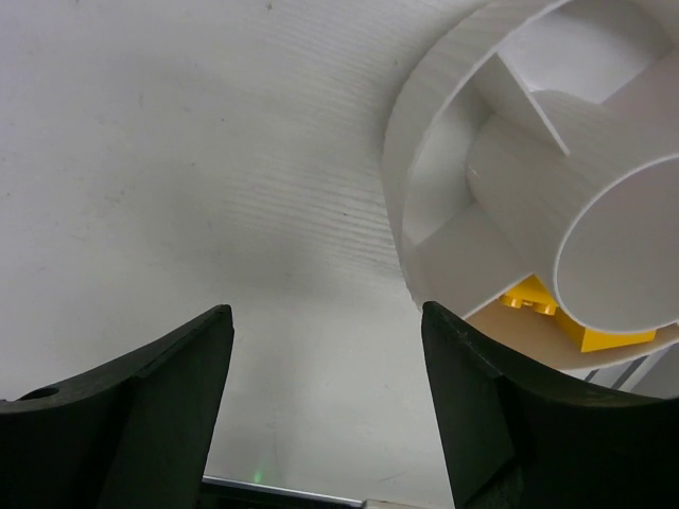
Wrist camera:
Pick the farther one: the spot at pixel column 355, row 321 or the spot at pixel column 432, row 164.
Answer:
spot at pixel column 355, row 321
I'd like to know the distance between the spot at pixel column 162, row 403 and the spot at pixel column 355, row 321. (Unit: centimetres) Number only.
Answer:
20.1
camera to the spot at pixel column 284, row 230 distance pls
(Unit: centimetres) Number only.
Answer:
24.9
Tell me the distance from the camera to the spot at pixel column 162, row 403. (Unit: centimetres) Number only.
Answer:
9.1
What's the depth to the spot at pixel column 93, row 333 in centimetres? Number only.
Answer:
28.9
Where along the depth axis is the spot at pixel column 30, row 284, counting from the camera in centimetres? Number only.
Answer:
26.8
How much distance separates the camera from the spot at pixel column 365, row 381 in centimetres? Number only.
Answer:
31.5
